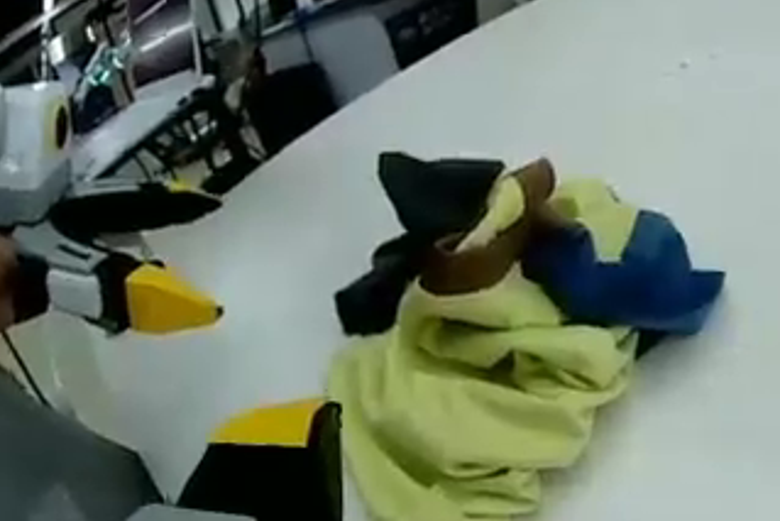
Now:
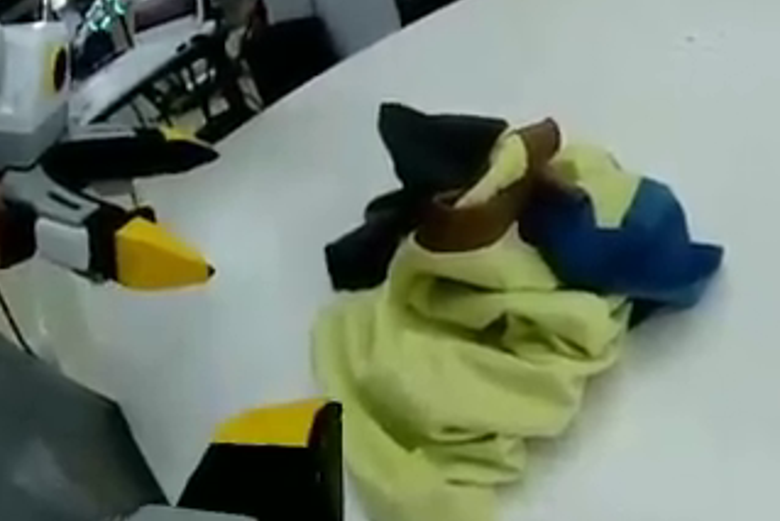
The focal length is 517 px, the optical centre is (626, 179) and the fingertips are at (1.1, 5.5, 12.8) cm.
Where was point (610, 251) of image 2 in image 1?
[612, 283]
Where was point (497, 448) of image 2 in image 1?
[512, 482]
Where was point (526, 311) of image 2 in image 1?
[533, 348]
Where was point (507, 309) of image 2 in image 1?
[513, 347]
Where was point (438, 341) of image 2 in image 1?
[448, 380]
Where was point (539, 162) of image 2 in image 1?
[535, 202]
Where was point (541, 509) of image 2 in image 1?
out of view
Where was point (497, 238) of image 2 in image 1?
[500, 278]
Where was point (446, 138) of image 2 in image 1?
[445, 183]
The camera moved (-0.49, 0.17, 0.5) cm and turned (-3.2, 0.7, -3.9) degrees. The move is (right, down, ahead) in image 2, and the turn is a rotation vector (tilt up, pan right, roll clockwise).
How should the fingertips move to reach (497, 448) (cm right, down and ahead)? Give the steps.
Match in image 1: (512, 482)
Lens distortion: too large to triangulate
Depth by eye ≈ 16.4 cm
Right of the camera ≈ -4.6 cm
Down from the camera ≈ 9.7 cm
Offset = (right, down, depth) − fingertips = (-4.6, 9.7, 16.4) − (1.1, 5.5, 12.8) = (-5.7, 4.2, 3.6) cm
Between the fingers? no
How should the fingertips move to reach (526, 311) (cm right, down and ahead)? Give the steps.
Match in image 1: (533, 348)
Lens distortion: small
Without the rotation = (533, 348) rotated by (3.2, -0.7, 3.9) degrees = (518, 310)
Shift in x = 518 − 526 = -8 px, too small to triangulate
Depth by eye ≈ 19.5 cm
Right of the camera ≈ -3.9 cm
Down from the camera ≈ 5.2 cm
Offset = (right, down, depth) − fingertips = (-3.9, 5.2, 19.5) − (1.1, 5.5, 12.8) = (-5.0, -0.3, 6.7) cm
Between the fingers? no
